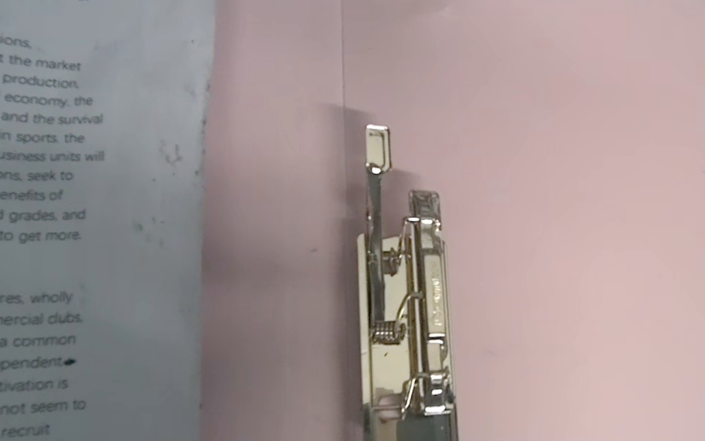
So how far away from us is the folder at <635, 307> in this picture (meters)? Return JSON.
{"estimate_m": 0.176}
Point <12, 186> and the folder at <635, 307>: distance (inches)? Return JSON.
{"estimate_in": 8.3}
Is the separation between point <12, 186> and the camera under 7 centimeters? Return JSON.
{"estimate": false}
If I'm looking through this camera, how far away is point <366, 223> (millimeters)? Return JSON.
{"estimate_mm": 187}
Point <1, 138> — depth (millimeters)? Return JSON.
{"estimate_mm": 173}
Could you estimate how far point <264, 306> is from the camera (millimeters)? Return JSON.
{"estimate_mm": 171}
